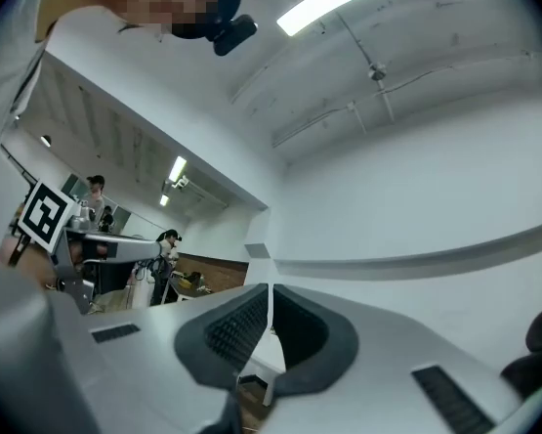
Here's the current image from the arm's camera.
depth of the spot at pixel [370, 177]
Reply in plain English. The distance from the camera to the spot at pixel [370, 177] is 1324 mm.
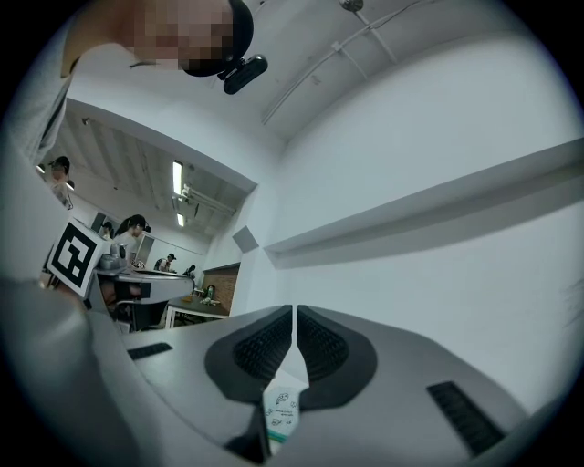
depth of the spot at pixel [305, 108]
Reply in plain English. The distance from the camera to the spot at pixel [305, 108] is 1377 mm.
